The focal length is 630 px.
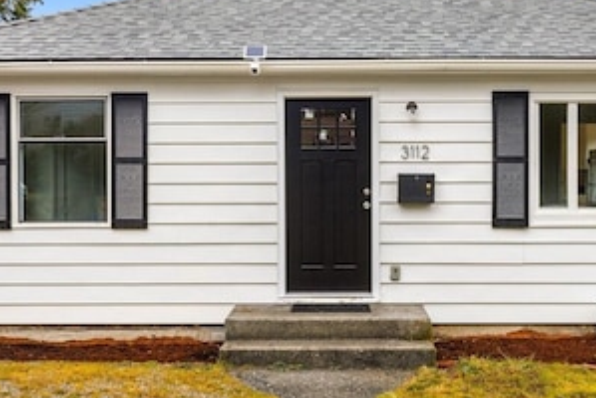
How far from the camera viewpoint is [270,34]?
6.30 m

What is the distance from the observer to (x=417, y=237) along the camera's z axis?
5.89 metres

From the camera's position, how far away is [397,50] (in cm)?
577

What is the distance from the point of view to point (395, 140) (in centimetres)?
585

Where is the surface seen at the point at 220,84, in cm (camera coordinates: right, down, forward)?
(-71, -108, 596)

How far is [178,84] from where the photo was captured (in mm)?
5976

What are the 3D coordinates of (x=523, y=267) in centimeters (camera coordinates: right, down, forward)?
(212, 64, 581)

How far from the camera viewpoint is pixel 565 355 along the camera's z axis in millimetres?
5222

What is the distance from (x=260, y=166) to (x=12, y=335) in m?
2.83

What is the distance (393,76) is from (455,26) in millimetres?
1142

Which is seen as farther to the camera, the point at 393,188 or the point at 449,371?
the point at 393,188

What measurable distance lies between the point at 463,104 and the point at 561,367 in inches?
95.6

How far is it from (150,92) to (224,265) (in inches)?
69.1

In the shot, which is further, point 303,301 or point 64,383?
point 303,301

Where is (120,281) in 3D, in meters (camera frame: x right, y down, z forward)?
(-1.64, 0.76, 6.12)

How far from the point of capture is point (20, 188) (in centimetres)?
616

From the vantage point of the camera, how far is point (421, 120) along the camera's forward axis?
5.82 m

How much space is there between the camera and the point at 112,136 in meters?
6.00

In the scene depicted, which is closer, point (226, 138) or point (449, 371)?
point (449, 371)

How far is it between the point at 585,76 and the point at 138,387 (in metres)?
4.61

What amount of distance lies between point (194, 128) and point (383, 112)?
5.82 feet
